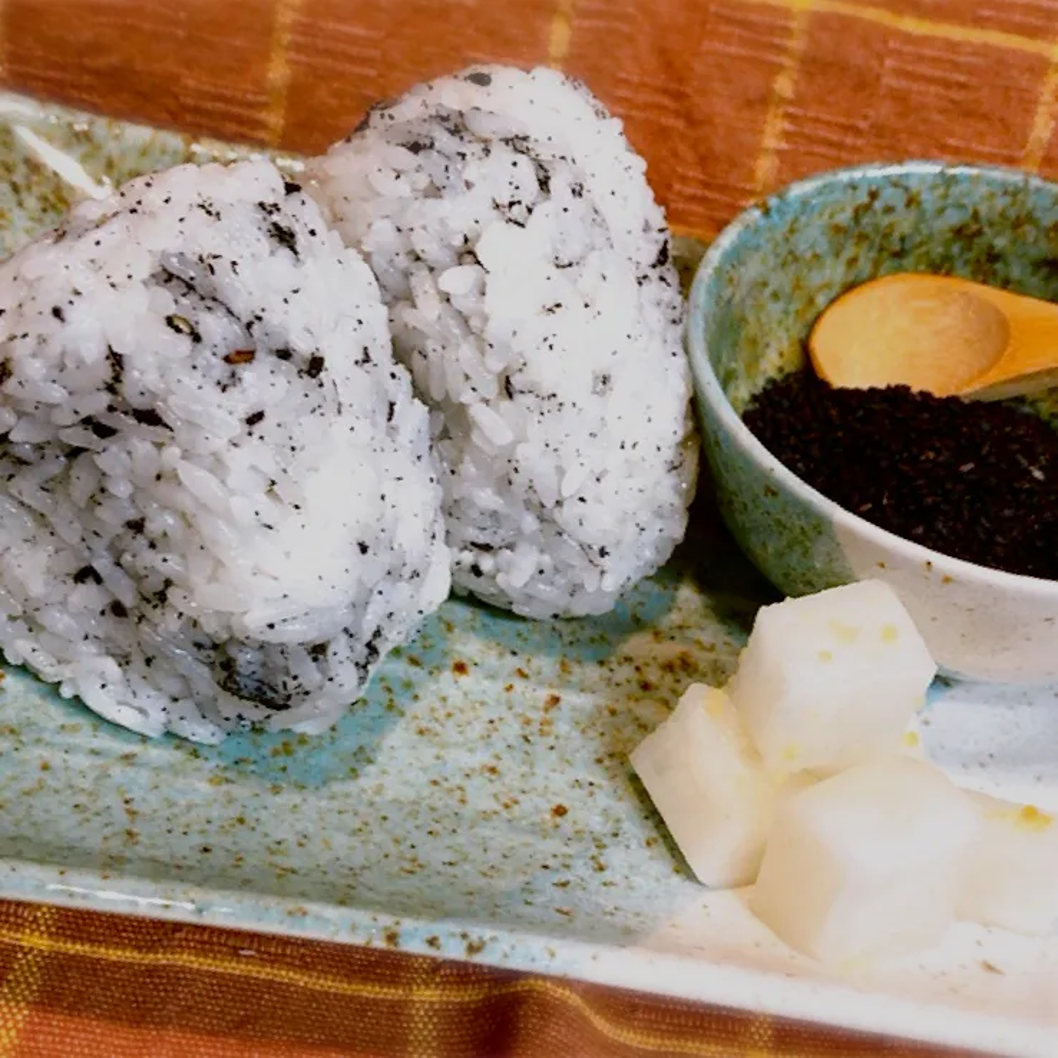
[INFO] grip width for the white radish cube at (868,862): 22 millimetres
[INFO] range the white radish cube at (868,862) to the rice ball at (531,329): 75 millimetres
